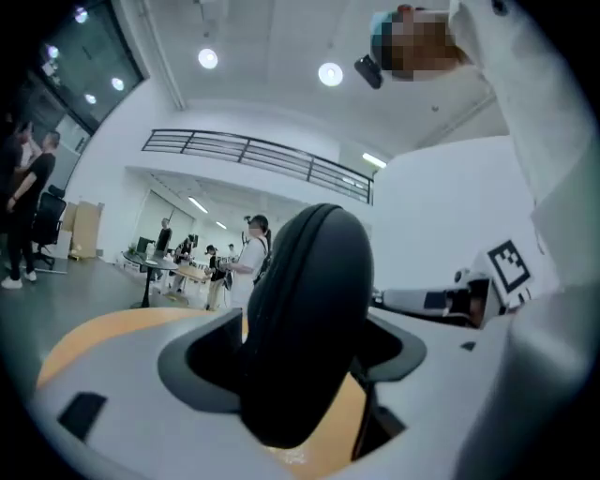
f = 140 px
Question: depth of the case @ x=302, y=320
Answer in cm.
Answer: 8.0 cm

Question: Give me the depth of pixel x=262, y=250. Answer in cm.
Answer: 128.9 cm

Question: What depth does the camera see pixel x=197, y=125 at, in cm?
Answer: 254.0 cm

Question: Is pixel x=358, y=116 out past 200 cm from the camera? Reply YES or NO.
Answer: YES

